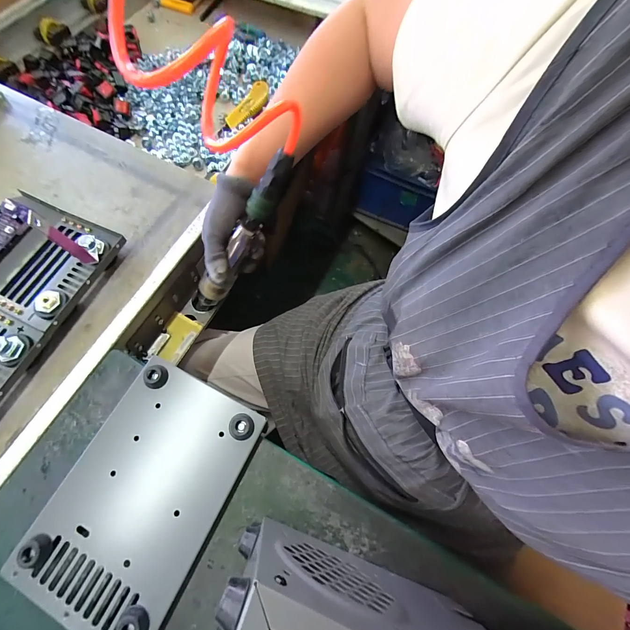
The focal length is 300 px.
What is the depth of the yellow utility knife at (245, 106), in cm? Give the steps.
Opposite edges: (267, 83), (229, 129)
True span across the view ~ 12.4 cm
Apparent span = sqrt((267 - 229)**2 + (129 - 83)**2) = 60 px
Depth = focal length * true span / apparent span = 300 * 12.4 / 60 = 62.0 cm
